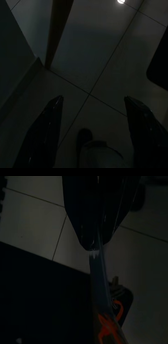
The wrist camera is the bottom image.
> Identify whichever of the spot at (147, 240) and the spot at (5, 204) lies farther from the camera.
the spot at (5, 204)
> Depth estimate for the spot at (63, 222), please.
29.0 in
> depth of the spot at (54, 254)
29.5 in
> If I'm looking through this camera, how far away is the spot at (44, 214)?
29.5 in
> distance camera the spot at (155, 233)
24.7 in
